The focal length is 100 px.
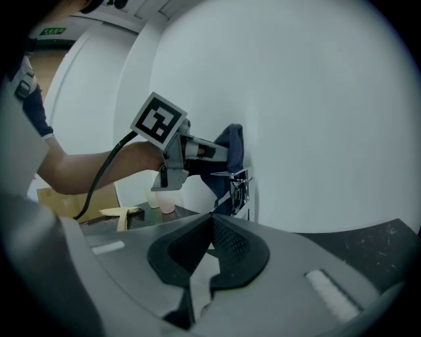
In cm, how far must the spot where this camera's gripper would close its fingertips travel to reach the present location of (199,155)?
9.8

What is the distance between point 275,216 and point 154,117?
322 mm

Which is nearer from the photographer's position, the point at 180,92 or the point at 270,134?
the point at 270,134

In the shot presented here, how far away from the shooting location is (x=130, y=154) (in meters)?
0.139

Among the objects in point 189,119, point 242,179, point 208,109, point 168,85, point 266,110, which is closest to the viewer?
point 242,179

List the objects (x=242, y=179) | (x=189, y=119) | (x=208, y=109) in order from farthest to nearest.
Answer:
(x=189, y=119)
(x=208, y=109)
(x=242, y=179)

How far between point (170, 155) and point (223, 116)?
0.199 metres

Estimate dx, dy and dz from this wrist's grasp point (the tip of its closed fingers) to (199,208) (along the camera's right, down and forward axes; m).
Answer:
(-0.040, 0.099, 0.244)

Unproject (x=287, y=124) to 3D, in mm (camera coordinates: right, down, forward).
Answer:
(171, -96, 181)

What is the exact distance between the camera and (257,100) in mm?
209

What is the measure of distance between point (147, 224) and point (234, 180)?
33.5cm

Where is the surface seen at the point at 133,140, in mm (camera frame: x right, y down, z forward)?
(-422, -146, 451)

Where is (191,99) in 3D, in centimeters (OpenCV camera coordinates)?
(-7.2, -24.6, 31.8)

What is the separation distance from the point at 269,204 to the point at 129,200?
624 millimetres

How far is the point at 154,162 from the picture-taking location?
0.529ft

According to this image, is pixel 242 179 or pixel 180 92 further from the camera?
pixel 180 92

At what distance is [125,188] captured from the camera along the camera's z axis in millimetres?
413

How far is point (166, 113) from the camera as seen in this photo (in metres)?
0.117

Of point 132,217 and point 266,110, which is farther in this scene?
point 132,217

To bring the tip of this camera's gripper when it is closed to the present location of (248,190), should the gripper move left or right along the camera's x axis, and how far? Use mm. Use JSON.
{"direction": "right", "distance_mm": 74}

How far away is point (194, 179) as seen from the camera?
348mm

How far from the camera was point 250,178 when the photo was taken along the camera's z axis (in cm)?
18.2

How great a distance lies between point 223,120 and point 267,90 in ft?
0.459

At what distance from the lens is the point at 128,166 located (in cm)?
14.3

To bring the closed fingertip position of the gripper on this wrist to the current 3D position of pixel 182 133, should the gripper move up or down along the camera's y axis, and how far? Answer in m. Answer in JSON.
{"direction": "up", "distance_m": 0.102}

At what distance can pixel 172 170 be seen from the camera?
0.547 ft

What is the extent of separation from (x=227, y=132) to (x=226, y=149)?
0.039 m
